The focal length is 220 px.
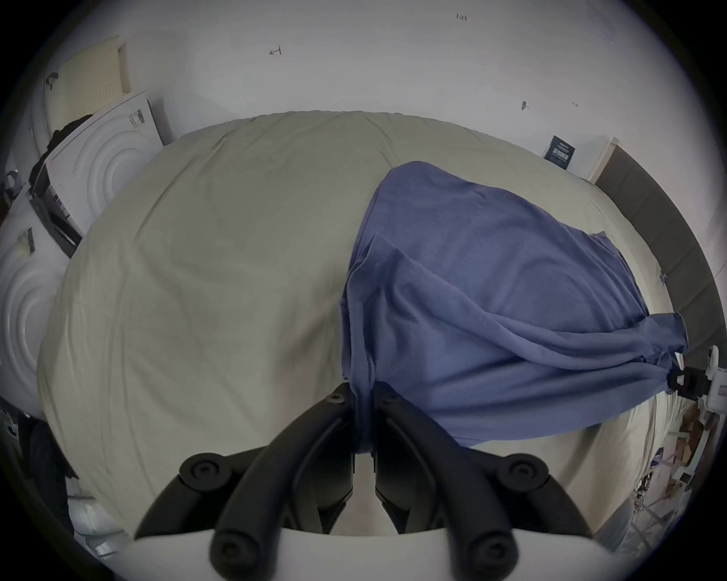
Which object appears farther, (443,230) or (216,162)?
(216,162)

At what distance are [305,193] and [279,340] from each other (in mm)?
201

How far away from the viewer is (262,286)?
18.9cm

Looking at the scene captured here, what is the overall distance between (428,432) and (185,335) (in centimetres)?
21.6

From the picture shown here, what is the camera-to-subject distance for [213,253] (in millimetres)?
206

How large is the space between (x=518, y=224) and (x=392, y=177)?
0.182 m

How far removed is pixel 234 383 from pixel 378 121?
2.176 ft

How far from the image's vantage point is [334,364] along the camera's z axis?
0.158 m

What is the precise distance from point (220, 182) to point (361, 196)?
0.820ft

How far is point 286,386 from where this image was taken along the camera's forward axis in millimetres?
147

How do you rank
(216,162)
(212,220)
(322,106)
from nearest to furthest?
(212,220) → (216,162) → (322,106)

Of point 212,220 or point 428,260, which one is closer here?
point 428,260

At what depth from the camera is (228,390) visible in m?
0.140

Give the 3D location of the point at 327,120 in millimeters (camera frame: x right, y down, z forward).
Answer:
(-101, -480, 473)

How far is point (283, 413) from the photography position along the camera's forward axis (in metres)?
0.136

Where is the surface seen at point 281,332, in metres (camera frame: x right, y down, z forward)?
(-0.068, 0.034, 0.168)

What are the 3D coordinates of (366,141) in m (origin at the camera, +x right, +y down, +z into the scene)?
(0.007, -0.314, 0.380)

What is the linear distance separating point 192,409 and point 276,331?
0.352ft

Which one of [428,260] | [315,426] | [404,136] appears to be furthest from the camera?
[404,136]

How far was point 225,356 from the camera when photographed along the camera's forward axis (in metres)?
0.153

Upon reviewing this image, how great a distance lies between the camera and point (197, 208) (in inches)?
9.84

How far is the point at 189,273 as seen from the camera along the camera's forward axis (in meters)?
0.191
